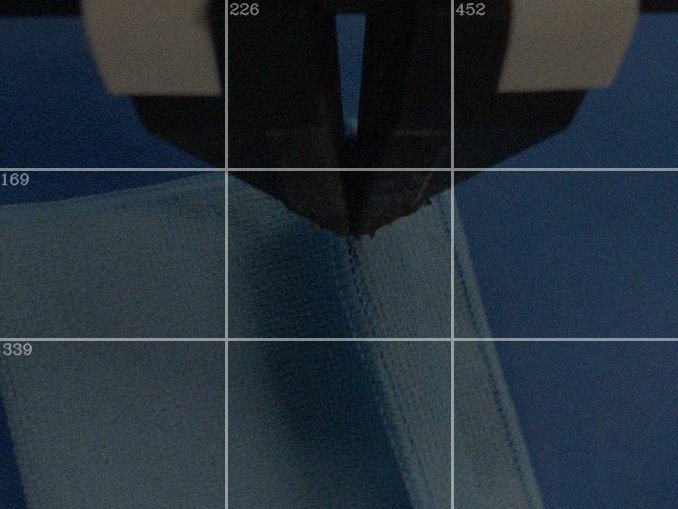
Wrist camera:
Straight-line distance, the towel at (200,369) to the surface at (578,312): 11.1 cm.
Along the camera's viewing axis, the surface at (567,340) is 20.3 cm out.
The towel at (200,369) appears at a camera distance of 18.1 cm.
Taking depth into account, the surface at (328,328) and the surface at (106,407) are 6.1 cm apart.
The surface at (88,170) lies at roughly 18.2 cm from the camera.
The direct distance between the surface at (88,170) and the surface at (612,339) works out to 15.8 cm.
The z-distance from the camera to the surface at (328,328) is 18.2 cm.
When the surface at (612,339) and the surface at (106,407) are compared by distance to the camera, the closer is the surface at (106,407).
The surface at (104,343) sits 18.0 cm from the camera.
